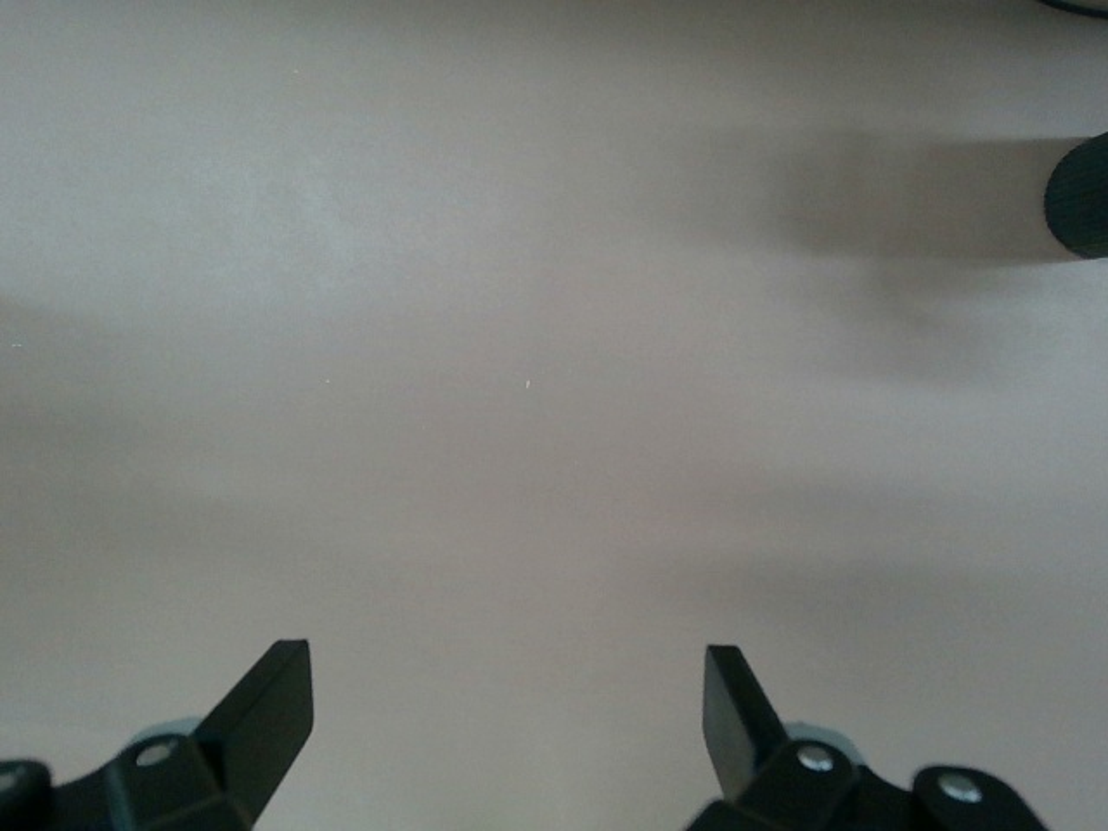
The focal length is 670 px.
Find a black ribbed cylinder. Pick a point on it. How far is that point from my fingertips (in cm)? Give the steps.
Where the fingertips would meet: at (514, 662), depth ≈ 16.4 cm
Black ribbed cylinder: at (1079, 180), depth ≈ 50.2 cm
Forward = object depth - fingertip depth = 50.2 - 16.4 = 33.8 cm
Right of the fingertips ≈ 40.5 cm
Down from the fingertips ≈ -23.9 cm
Total distance = sqrt(forward^2 + right^2 + down^2) = sqrt(33.8^2 + 40.5^2 + (-23.9)^2) = 57.9 cm
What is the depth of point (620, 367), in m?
0.568
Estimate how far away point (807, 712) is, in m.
0.601
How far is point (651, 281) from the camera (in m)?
0.557
